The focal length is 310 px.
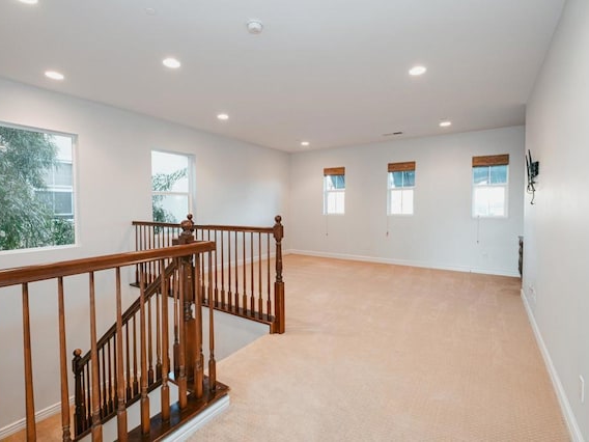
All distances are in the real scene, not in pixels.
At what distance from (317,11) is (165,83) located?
6.66 ft

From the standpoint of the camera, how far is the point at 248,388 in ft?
7.02

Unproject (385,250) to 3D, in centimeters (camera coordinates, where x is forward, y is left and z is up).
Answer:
(660, -192, -63)

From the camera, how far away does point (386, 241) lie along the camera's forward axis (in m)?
6.58

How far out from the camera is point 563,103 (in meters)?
2.23

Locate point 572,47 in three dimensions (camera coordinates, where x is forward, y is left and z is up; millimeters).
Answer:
(2020, -1784, 1115)

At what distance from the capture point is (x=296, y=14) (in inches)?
87.7

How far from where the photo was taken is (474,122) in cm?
509

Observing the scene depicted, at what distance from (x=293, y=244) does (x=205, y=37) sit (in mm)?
5848

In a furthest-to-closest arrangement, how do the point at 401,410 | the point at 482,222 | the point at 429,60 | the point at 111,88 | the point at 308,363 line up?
the point at 482,222
the point at 111,88
the point at 429,60
the point at 308,363
the point at 401,410

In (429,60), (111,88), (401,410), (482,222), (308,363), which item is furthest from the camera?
(482,222)

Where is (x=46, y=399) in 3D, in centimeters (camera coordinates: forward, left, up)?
(357, 294, -211)

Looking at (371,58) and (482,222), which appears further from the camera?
(482,222)

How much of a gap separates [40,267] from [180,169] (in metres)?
4.47

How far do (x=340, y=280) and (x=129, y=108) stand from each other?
4114 mm

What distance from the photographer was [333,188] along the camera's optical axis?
24.0ft

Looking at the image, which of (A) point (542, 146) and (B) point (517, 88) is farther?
(B) point (517, 88)

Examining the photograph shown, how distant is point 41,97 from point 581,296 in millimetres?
5222

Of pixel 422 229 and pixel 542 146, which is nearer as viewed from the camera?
pixel 542 146

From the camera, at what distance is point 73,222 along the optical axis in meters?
3.88

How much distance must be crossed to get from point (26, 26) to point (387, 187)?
19.3ft

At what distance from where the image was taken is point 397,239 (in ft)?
21.1

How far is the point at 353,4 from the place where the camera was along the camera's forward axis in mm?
2133
